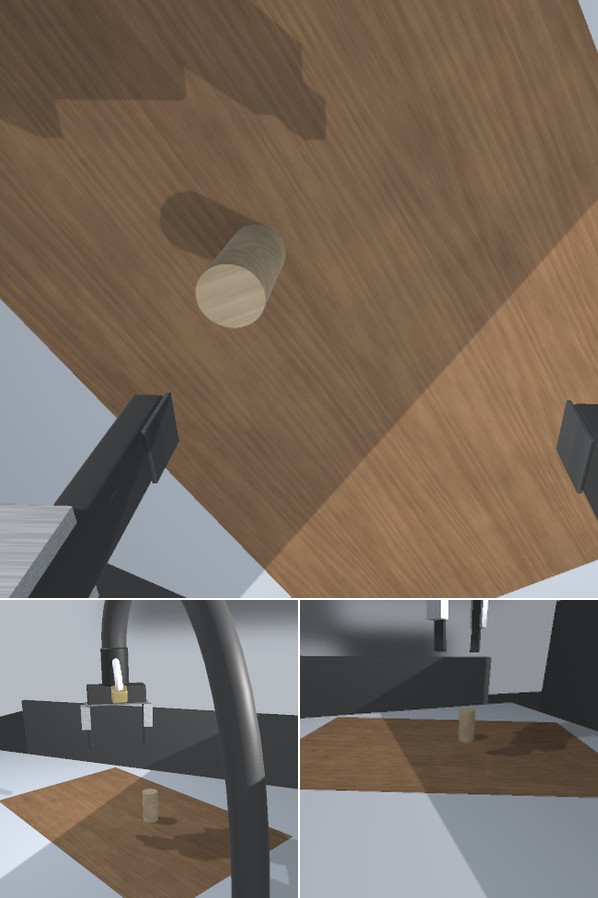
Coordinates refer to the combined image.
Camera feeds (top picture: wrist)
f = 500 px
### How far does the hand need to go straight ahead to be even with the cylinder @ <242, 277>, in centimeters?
11.6

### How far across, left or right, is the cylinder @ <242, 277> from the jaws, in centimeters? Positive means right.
-6.3

